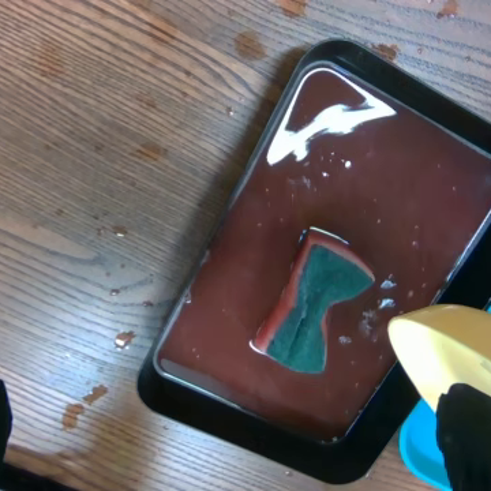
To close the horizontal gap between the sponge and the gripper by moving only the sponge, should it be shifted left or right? left
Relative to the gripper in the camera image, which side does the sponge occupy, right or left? right
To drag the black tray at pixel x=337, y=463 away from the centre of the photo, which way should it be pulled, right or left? right
